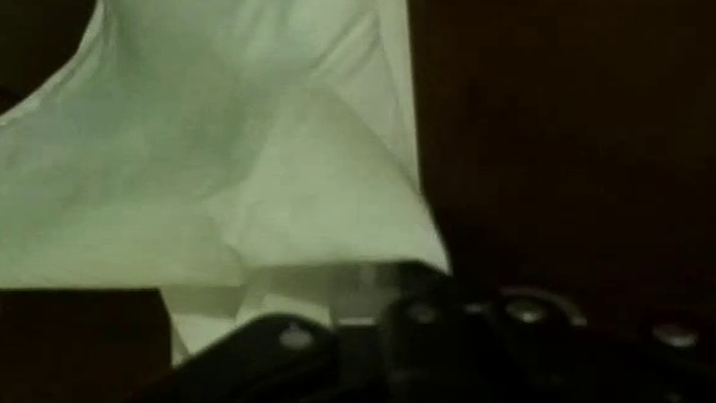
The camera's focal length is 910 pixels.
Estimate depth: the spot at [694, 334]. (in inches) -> 5.0 inches
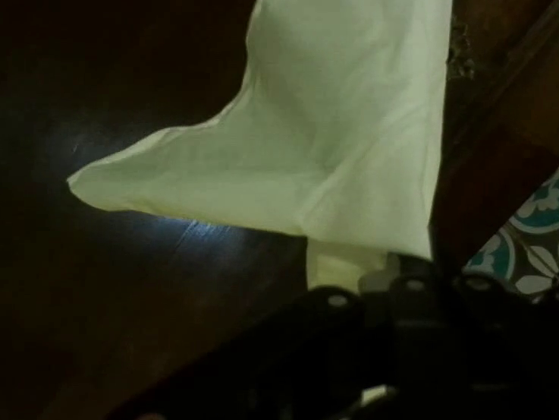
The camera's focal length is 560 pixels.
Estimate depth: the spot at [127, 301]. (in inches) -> 16.0 inches
